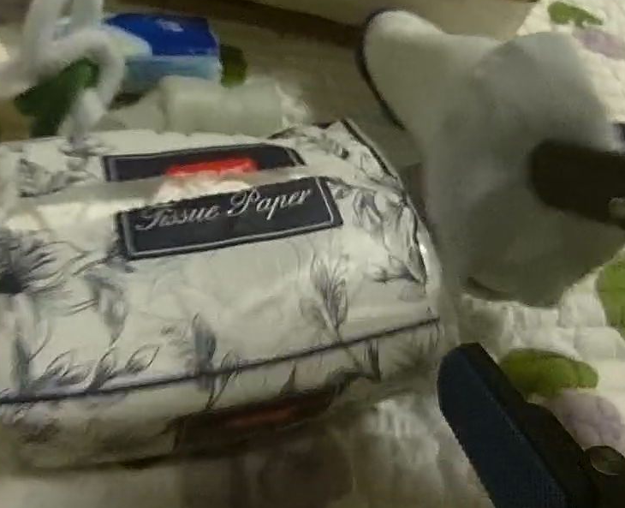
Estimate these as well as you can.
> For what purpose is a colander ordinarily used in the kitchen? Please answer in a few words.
Draining water from food
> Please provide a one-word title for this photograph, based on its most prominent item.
Tissues
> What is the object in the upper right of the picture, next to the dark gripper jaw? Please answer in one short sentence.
It is a soft, white fabric item that resembles a sock.
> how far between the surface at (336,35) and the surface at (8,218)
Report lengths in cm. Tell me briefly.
Somewhere around 19.3 cm.
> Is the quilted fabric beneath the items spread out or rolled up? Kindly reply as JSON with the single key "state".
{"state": "spread out"}
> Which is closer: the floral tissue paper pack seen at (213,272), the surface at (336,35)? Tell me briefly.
The floral tissue paper pack seen at (213,272) sits closer.
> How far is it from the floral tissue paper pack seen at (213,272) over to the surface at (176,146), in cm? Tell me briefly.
Somewhere around 4.1 cm.
